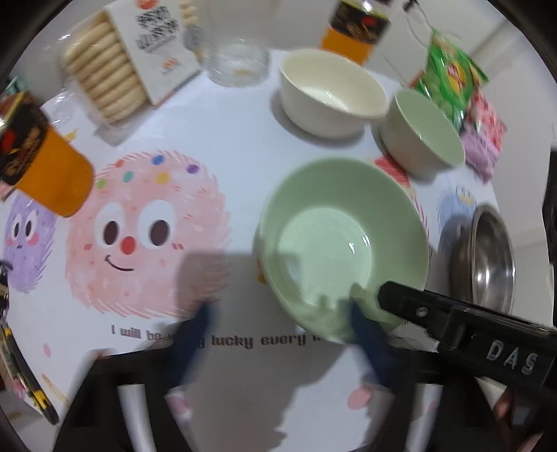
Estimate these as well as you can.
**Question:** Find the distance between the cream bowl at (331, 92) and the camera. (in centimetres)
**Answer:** about 21.7 centimetres

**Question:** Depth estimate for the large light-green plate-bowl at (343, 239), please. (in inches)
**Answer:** about 6.6 inches

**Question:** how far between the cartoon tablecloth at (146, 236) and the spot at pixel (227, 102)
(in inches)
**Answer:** about 6.5 inches

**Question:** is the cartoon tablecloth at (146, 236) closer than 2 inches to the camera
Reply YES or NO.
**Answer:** NO

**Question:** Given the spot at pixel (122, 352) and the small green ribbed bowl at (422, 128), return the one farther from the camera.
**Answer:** the small green ribbed bowl at (422, 128)

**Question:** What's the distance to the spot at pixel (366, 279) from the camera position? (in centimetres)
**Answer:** about 16.5 centimetres

